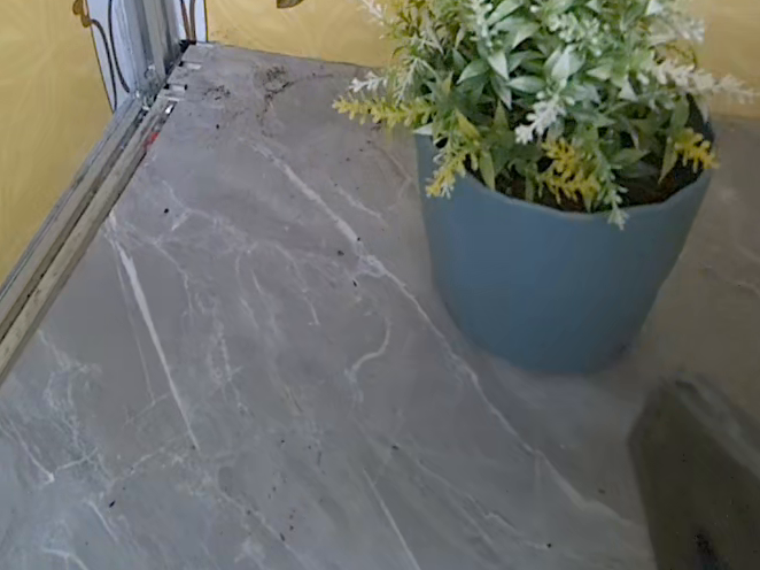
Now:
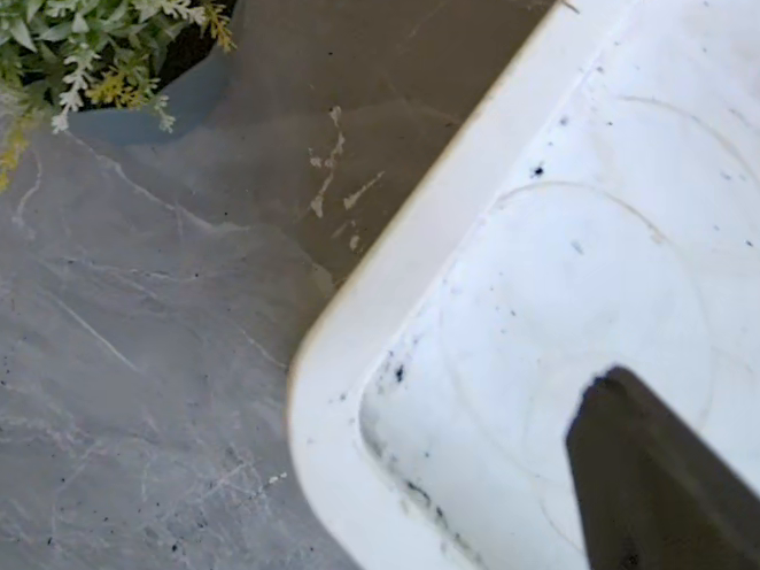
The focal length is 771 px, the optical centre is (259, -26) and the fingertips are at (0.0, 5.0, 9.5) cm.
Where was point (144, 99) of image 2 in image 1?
[600, 198]
